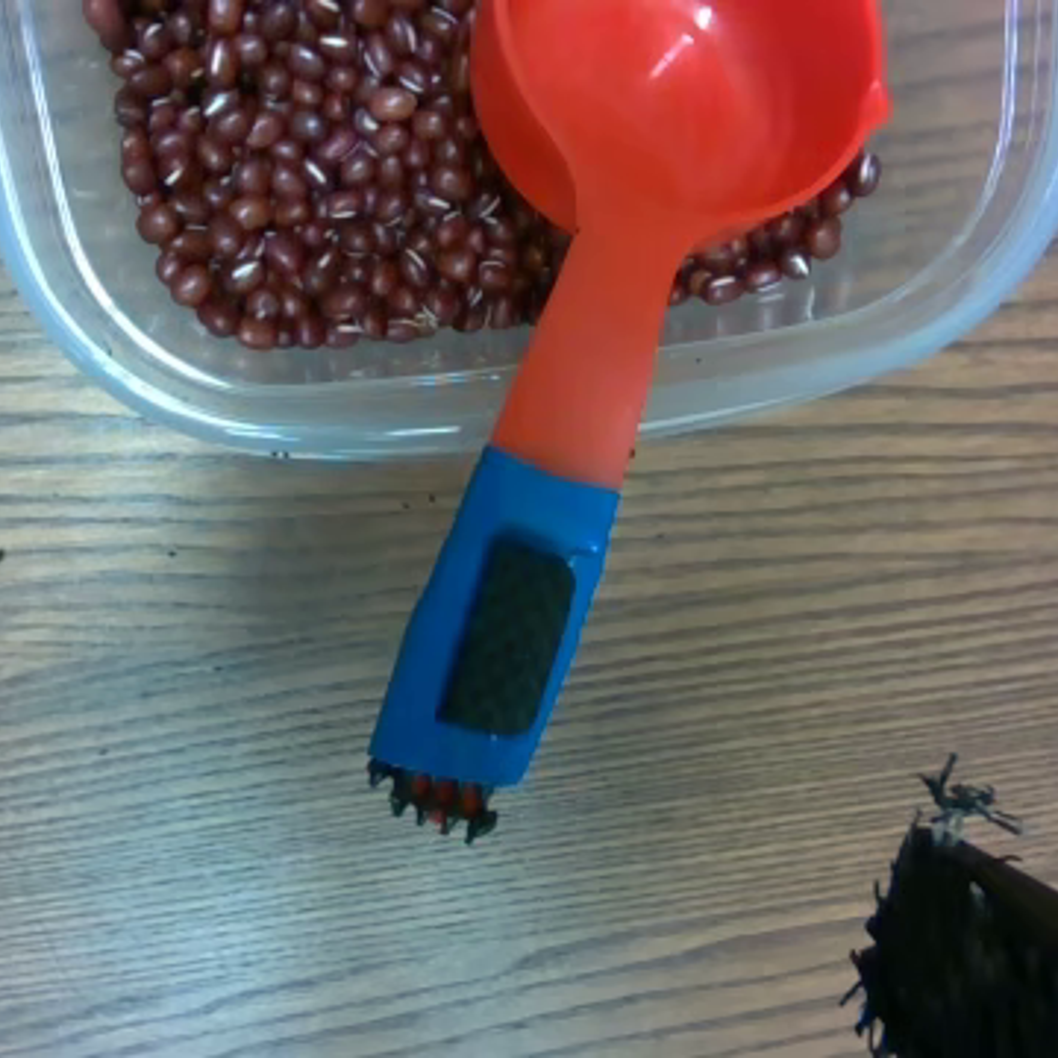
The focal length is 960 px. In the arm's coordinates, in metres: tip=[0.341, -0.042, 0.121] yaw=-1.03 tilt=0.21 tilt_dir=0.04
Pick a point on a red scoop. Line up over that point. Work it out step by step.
Red scoop: at (674, 86)
Spot straight below the gripper: (398, 713)
Gap right in the picture ≈ 0.043 m
Gap up in the picture ≈ 0.087 m
Picture right, in the arm's axes = (cos(yaw), sin(yaw)) = (cos(-1.03), sin(-1.03)) = (0.515, -0.857)
Picture up, in the arm's axes = (-sin(yaw), cos(yaw)) = (0.857, 0.515)
Move = gap right · picture right + gap up · picture up = 0.043 · (0.515, -0.857) + 0.087 · (0.857, 0.515) = (0.097, 0.008) m
Target = tip + move = (0.341, -0.042) + (0.097, 0.008) = (0.438, -0.034) m
Length of the move = √(0.097² + 0.008²) = 0.097 m
Lined up already (within 0.02 m)? 0.097 ≥ 0.02, so no
